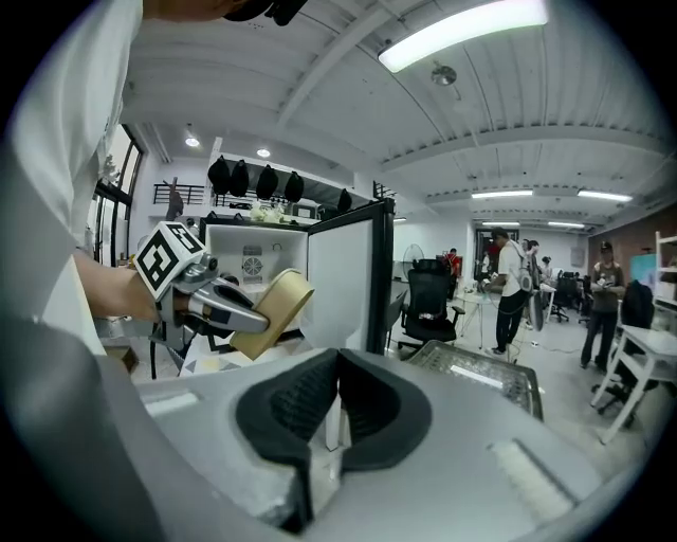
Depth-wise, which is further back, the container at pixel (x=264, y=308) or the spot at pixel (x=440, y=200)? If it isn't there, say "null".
Between the container at pixel (x=264, y=308) and the spot at pixel (x=440, y=200), the more distant from the lens is the spot at pixel (x=440, y=200).
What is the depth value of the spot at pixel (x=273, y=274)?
Relative to the camera, the spot at pixel (x=273, y=274) sits at a depth of 76.7 cm.
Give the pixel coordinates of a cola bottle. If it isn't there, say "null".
null
